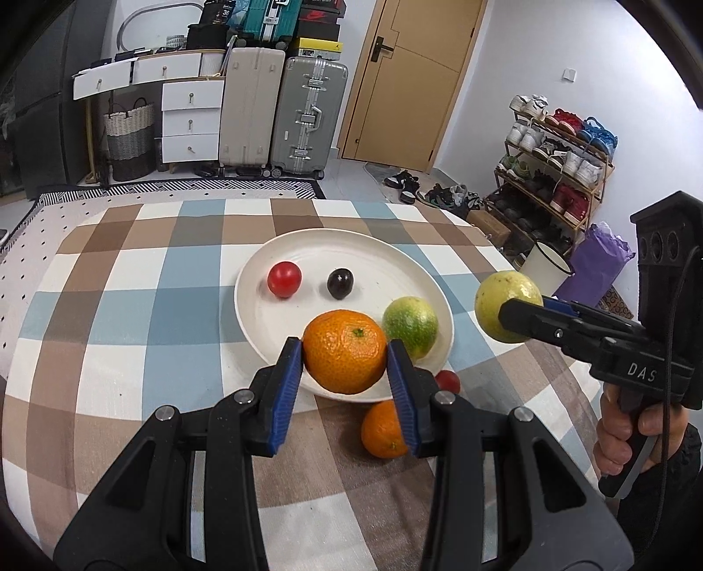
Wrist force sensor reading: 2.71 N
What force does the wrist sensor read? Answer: 2.71 N
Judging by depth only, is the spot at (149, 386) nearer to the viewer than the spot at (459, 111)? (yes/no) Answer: Yes
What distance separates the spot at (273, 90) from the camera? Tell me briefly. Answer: Somewhere near 118.1 cm.
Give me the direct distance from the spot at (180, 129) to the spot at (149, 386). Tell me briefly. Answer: About 156.5 cm.
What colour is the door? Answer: The door is tan.
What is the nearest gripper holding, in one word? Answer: Orange
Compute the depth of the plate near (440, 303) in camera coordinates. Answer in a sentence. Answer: I'd estimate 25.9 cm.
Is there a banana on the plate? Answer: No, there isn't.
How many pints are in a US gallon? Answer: There are 8 pints in a US gallon.
